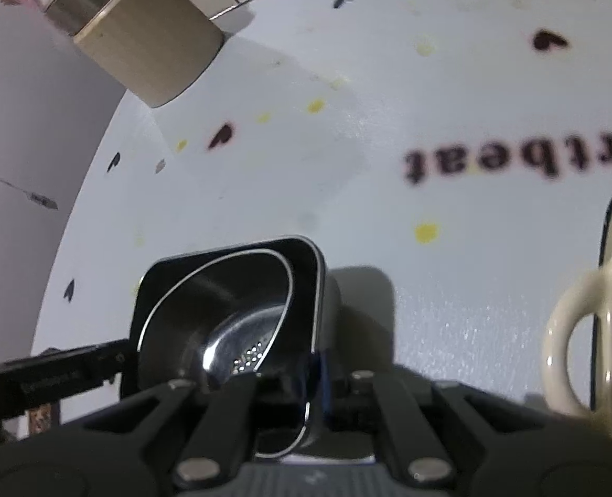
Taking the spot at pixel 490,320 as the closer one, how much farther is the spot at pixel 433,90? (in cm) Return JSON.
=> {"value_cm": 7.4}
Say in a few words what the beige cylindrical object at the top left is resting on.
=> the white tabletop
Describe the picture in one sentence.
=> A black gripper is at the rim of a shiny metal container on a white tabletop decorated with small dark hearts, yellow spots and upside-down lettering, with a beige cylindrical object at the top left and a cream handle at the right.
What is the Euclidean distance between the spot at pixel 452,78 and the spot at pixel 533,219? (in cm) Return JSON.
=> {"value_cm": 12.4}
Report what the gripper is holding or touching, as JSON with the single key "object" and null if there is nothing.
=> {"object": "metal container"}
